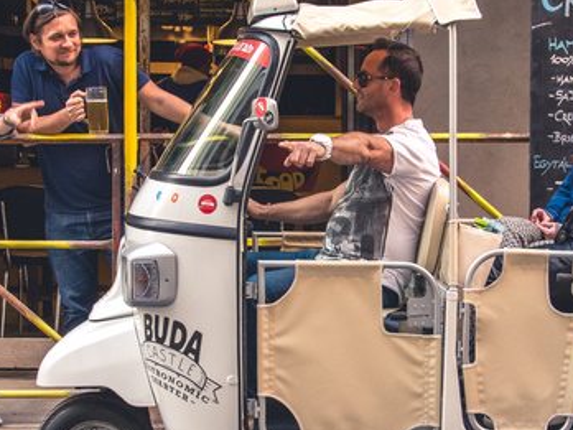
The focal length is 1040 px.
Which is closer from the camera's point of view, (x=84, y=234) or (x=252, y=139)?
(x=252, y=139)

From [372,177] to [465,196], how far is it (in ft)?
9.25

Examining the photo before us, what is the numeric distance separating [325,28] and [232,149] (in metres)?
0.62

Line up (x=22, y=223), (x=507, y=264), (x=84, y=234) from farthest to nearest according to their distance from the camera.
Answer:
(x=22, y=223) → (x=84, y=234) → (x=507, y=264)

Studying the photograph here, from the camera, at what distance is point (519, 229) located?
457 cm

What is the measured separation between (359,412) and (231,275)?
0.75 meters

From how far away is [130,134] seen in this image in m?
5.83

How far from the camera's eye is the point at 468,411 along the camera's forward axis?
13.4ft

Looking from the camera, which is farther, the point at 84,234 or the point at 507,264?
the point at 84,234

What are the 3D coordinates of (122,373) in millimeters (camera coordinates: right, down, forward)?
(-676, 652, 4303)

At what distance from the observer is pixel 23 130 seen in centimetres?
575

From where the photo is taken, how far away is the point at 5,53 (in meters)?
8.09

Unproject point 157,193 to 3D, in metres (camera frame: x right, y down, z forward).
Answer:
(-0.54, -0.09, 4.35)

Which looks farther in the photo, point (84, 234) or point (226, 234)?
point (84, 234)

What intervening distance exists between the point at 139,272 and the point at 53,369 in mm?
565

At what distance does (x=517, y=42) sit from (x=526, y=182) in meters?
1.05

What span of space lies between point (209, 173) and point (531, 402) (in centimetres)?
158

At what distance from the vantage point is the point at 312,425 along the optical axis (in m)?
4.16

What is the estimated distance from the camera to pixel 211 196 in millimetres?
4205

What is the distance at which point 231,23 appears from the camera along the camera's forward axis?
8570 mm

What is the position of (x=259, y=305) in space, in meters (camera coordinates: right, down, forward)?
(-0.11, 0.36, 4.18)

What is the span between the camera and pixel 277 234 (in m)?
5.42

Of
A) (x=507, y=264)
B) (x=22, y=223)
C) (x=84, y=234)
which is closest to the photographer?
(x=507, y=264)
